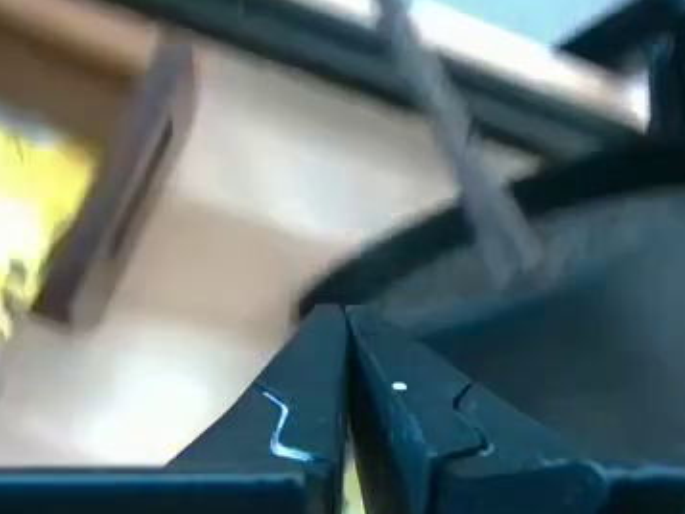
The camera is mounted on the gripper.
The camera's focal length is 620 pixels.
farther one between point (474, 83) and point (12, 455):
point (474, 83)
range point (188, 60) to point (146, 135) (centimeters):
2.3
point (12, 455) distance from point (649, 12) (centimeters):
26.1
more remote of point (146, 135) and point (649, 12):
point (649, 12)
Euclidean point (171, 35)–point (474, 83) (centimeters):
10.5
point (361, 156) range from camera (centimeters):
22.0
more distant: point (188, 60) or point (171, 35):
point (171, 35)
